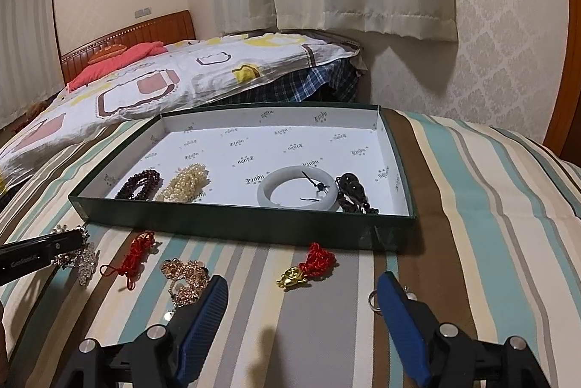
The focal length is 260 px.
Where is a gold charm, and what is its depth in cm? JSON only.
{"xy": [293, 275], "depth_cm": 16.4}
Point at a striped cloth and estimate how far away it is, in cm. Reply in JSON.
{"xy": [303, 386], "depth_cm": 11.6}
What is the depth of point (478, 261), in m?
0.163
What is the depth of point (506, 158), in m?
0.270
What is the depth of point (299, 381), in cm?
11.8
